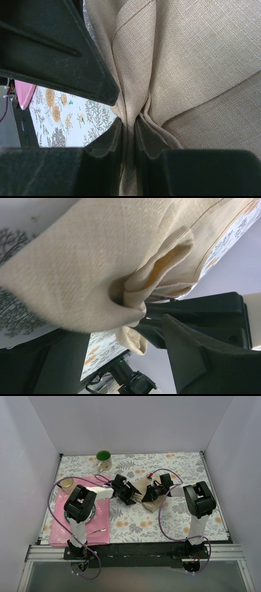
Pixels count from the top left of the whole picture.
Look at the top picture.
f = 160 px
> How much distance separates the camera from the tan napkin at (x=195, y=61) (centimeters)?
That's 12.1 centimeters.
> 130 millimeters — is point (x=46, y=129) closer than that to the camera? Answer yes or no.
no
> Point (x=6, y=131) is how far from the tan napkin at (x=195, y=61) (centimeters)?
65.5 centimeters
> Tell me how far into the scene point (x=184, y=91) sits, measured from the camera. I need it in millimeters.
127 millimeters from the camera.
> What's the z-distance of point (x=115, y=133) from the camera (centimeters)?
I'd say 9.9 centimeters.
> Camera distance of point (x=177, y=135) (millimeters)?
133 millimeters.
